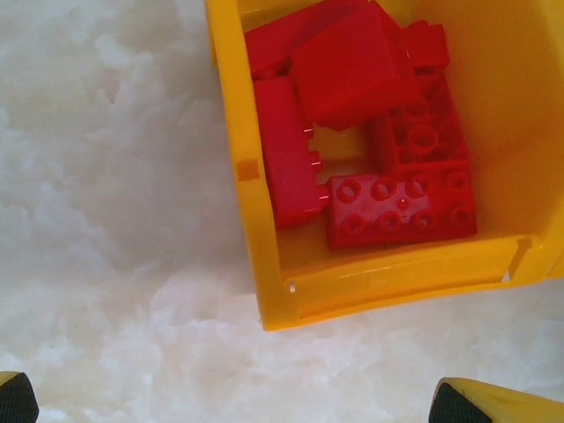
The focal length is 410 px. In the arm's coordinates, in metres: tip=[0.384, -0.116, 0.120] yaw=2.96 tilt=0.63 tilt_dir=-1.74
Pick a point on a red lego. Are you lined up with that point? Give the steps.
Red lego: at (271, 42)
Spot straight below the gripper: (230, 354)
Error right in the image ≈ 0.019 m
Error up in the image ≈ 0.143 m
Image right, in the arm's axes = (cos(yaw), sin(yaw)) = (cos(2.96), sin(2.96)) = (-0.984, 0.181)
Image up, in the arm's axes = (-sin(yaw), cos(yaw)) = (-0.181, -0.984)
Move = error right × image right + error up × image up = 0.019 × (-0.984, 0.181) + 0.143 × (-0.181, -0.984) = (-0.045, -0.137) m
Goal = tip + move = (0.384, -0.116) + (-0.045, -0.137) = (0.339, -0.253) m
Length of the move = √((-0.045)² + (-0.137)²) = 0.144 m
Lined up (within 0.02 m)? 0.144 ≥ 0.02, so no
